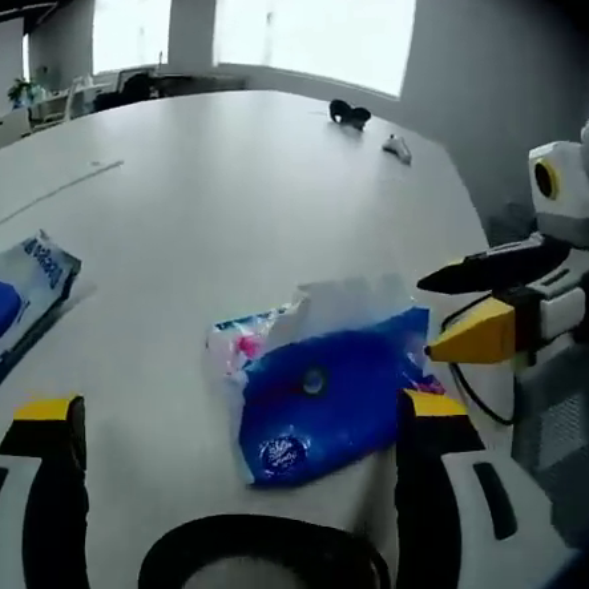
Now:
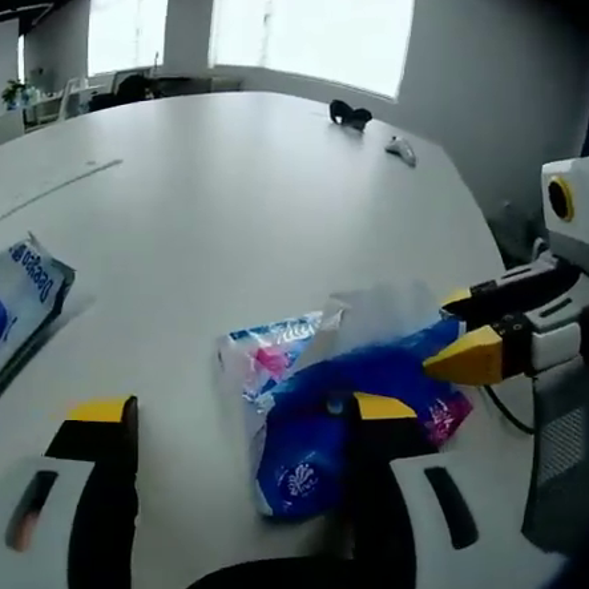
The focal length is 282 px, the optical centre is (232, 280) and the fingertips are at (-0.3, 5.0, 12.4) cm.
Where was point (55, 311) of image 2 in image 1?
[63, 296]
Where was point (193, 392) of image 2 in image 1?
[182, 372]
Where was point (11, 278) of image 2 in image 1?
[24, 268]
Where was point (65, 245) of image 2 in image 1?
[73, 239]
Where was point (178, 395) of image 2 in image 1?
[169, 374]
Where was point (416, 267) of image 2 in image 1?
[405, 261]
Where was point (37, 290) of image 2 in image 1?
[48, 278]
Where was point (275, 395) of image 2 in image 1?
[248, 373]
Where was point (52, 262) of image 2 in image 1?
[61, 254]
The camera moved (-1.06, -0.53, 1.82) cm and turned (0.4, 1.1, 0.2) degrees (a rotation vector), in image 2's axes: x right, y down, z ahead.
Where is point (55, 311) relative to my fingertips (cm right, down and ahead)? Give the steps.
Match in image 1: (63, 296)
Lens distortion: too large to triangulate
Estimated depth ≈ 14.8 cm
Right of the camera ≈ -10.9 cm
Down from the camera ≈ 1.9 cm
From the fingertips = (right, down, depth) - fingertips = (-10.9, 1.9, 14.8) - (-0.3, 5.0, 12.4) = (-10.6, -3.1, 2.4) cm
Between the fingers? no
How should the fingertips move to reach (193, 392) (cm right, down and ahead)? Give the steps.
Match in image 1: (182, 372)
Lens distortion: too large to triangulate
Estimated depth ≈ 13.5 cm
Right of the camera ≈ -2.0 cm
Down from the camera ≈ 5.8 cm
From the fingertips = (right, down, depth) - fingertips = (-2.0, 5.8, 13.5) - (-0.3, 5.0, 12.4) = (-1.7, 0.8, 1.1) cm
Between the fingers? maybe
